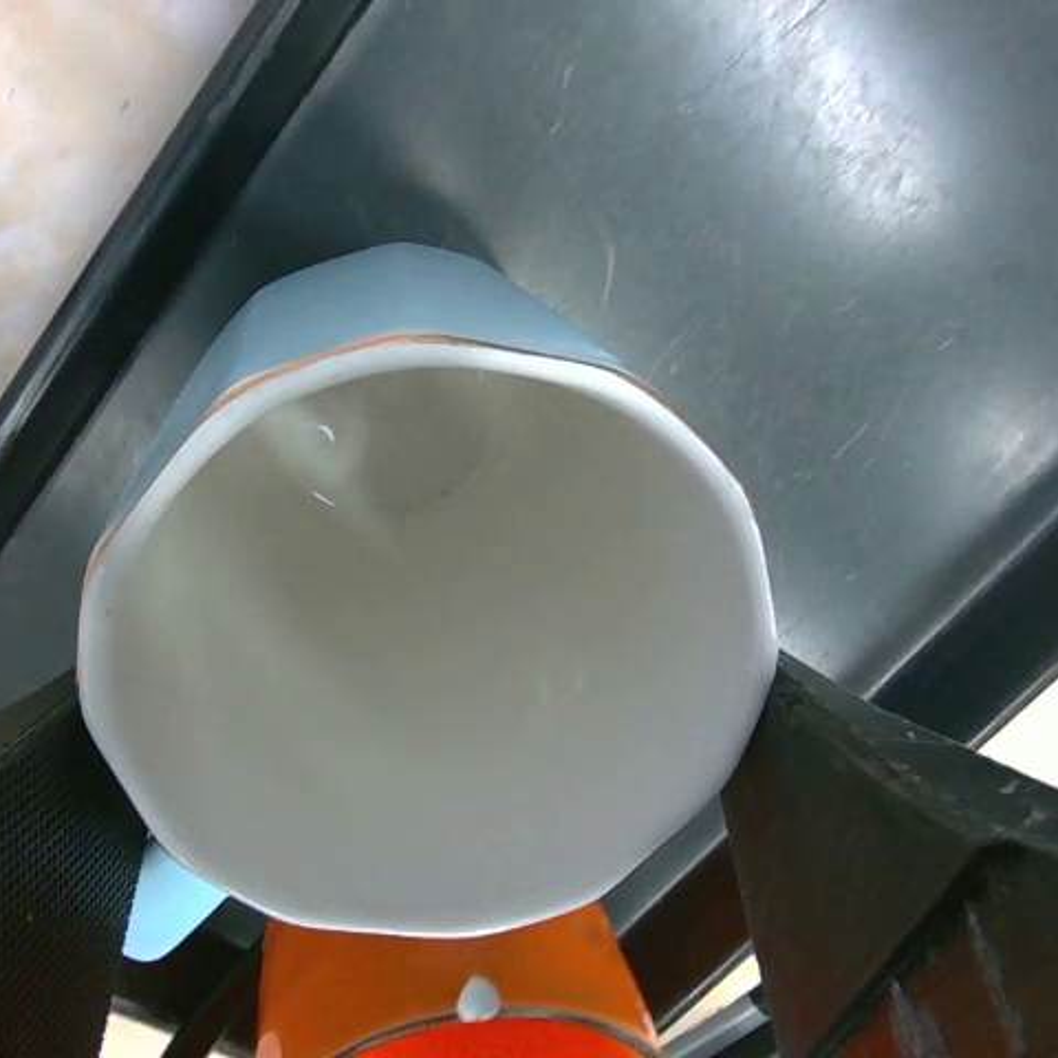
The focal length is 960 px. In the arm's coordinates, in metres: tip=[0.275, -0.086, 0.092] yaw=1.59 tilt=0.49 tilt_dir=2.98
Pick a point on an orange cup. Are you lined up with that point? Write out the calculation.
Orange cup: at (437, 1003)
Where the gripper would land: (427, 594)
Offset right in the picture ~ 0.000 m
Offset up in the picture ~ -0.075 m
Picture right, in the arm's axes = (cos(yaw), sin(yaw)) = (cos(1.59), sin(1.59)) = (-0.019, 1.000)
Picture up, in the arm's axes = (-sin(yaw), cos(yaw)) = (-1.000, -0.019)
Move = offset right * picture right + offset up * picture up = 0.000 * (-0.019, 1.000) + (-0.075) * (-1.000, -0.019) = (0.075, 0.001) m
New position = tip + move = (0.275, -0.086) + (0.075, 0.001) = (0.350, -0.085) m
Distance to move = sqrt(0.075**2 + 0.001**2) = 0.075 m
Lined up (within 0.02 m)? 0.075 >= 0.02, so no
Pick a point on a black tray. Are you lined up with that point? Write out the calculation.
Black tray: at (922, 287)
Where the gripper would land: (427, 594)
Offset right in the picture ~ 0.120 m
Offset up in the picture ~ 0.044 m
Picture right, in the arm's axes = (cos(yaw), sin(yaw)) = (cos(1.59), sin(1.59)) = (-0.019, 1.000)
Picture up, in the arm's axes = (-sin(yaw), cos(yaw)) = (-1.000, -0.019)
Move = offset right * picture right + offset up * picture up = 0.120 * (-0.019, 1.000) + 0.044 * (-1.000, -0.019) = (-0.046, 0.119) m
New position = tip + move = (0.275, -0.086) + (-0.046, 0.119) = (0.229, 0.033) m
Distance to move = sqrt((-0.046)**2 + 0.119**2) = 0.128 m
Lined up (within 0.02 m)? 0.128 >= 0.02, so no
